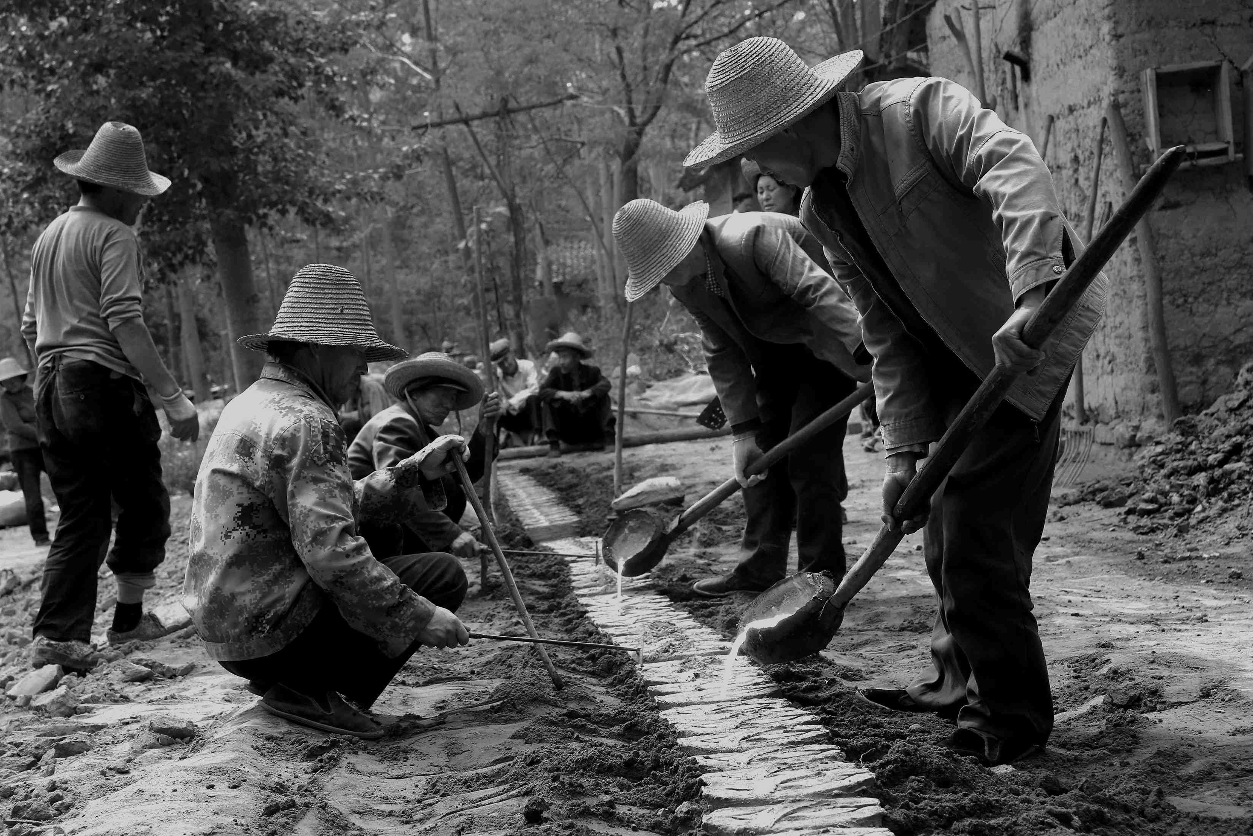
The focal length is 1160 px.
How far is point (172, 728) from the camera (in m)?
3.643
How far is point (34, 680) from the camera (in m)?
4.652
